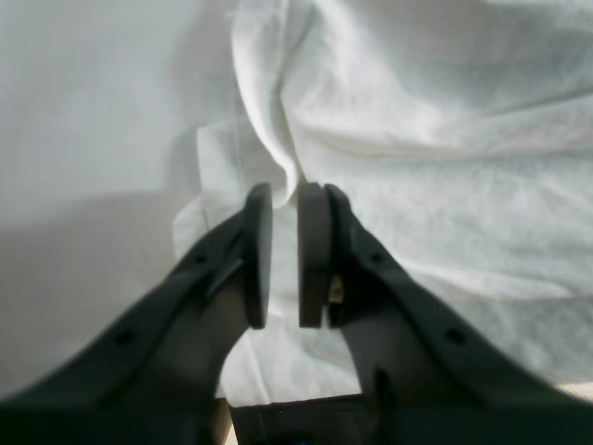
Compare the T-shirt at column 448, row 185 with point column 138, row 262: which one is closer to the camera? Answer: the T-shirt at column 448, row 185
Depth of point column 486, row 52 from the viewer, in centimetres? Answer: 15 cm
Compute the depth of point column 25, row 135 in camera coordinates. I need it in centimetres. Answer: 19 cm
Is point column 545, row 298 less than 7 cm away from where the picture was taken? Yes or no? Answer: no
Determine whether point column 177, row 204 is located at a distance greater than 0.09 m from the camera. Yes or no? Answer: yes
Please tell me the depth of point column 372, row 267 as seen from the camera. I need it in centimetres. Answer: 8 cm
